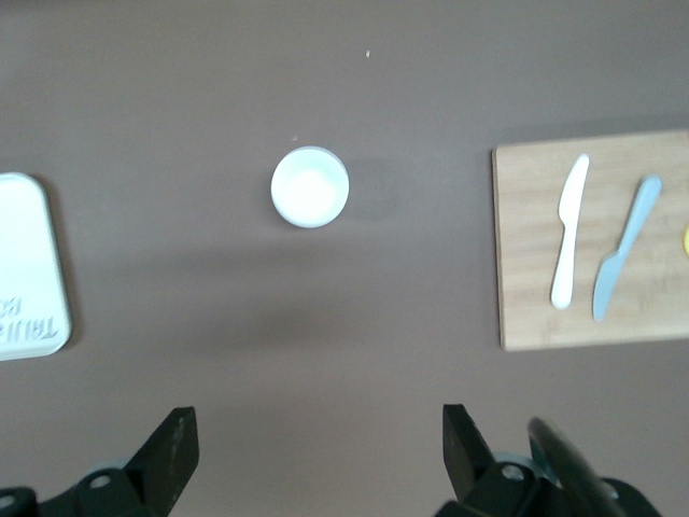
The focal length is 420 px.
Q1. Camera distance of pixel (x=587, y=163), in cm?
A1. That's 46.9 cm.

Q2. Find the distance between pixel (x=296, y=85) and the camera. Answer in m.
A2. 0.480 m or so.

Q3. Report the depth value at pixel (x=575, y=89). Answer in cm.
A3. Looks like 47.3 cm.

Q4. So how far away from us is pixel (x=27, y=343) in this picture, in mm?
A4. It's about 510 mm away.

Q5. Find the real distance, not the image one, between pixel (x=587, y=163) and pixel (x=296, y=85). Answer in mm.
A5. Around 344 mm.

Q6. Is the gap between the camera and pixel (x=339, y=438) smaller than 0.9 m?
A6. yes

